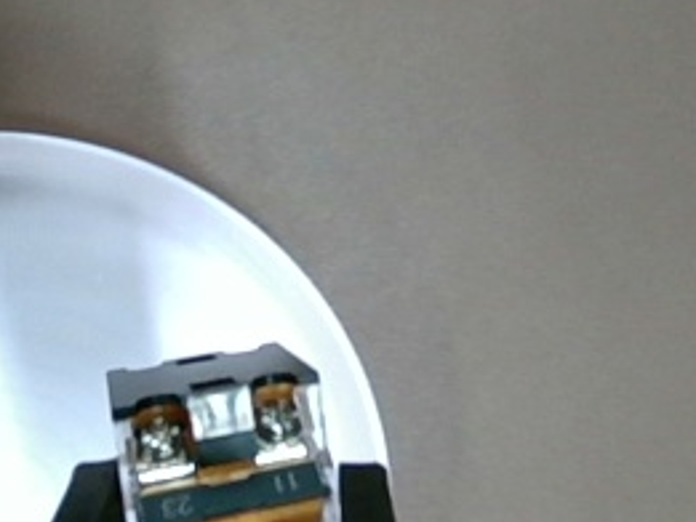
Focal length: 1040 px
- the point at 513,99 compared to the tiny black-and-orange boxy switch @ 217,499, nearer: tiny black-and-orange boxy switch @ 217,499
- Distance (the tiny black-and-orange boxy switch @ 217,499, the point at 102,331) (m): 0.103
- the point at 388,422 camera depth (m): 0.266
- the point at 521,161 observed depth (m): 0.263
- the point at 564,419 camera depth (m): 0.278
